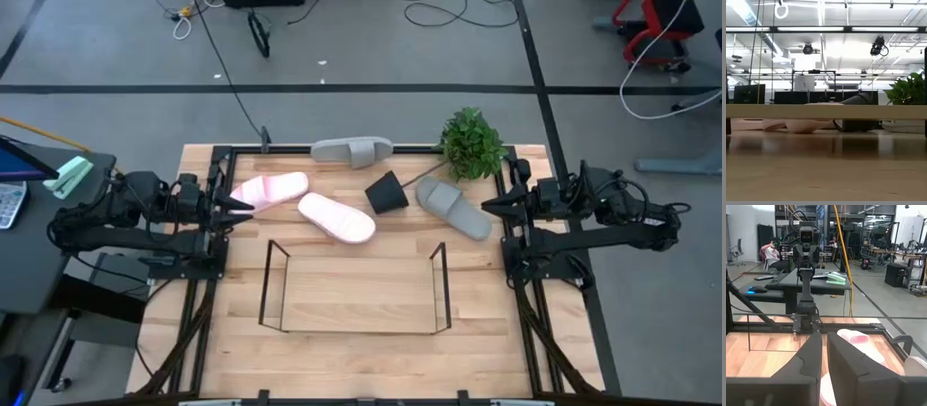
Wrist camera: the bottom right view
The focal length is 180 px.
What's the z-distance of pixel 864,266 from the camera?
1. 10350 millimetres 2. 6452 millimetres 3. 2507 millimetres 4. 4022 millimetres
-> 2.
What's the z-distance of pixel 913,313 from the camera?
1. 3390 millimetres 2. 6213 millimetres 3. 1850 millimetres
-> 1.
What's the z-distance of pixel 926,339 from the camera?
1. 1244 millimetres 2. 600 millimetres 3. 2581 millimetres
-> 3.
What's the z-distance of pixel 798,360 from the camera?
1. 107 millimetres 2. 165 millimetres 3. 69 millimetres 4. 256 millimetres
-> 3.
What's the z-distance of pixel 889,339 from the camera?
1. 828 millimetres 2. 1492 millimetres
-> 1.
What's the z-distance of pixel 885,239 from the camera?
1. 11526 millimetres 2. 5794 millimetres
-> 2.
